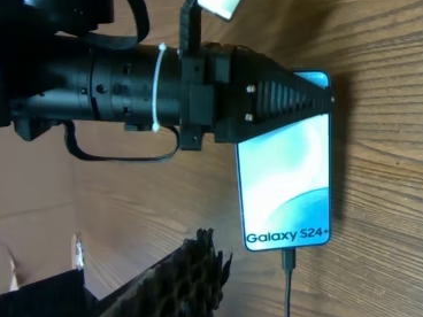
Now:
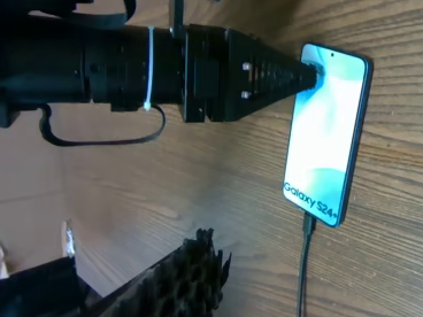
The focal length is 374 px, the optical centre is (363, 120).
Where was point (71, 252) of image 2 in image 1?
[80, 264]
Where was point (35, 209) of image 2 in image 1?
[46, 222]
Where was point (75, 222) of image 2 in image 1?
[84, 235]
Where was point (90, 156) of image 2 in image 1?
[101, 170]
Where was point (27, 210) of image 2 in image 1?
[38, 223]
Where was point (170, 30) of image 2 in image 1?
moved
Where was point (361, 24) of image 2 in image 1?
[370, 44]
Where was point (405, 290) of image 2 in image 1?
[414, 308]
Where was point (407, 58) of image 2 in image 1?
[416, 77]
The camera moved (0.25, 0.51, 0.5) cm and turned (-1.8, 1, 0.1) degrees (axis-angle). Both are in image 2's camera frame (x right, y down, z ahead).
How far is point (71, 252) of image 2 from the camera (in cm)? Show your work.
Same point in image 1: (80, 264)
Lens distortion: small
Without the rotation = (80, 264) rotated by (1.8, -1, -0.1) degrees = (73, 253)
Shift in x = 73 - 71 = 2 px, too small to triangulate
Estimated depth ~ 80.6 cm
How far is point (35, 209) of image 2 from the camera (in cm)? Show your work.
Same point in image 1: (46, 222)
Lens distortion: too large to triangulate
Estimated depth ~ 75.0 cm
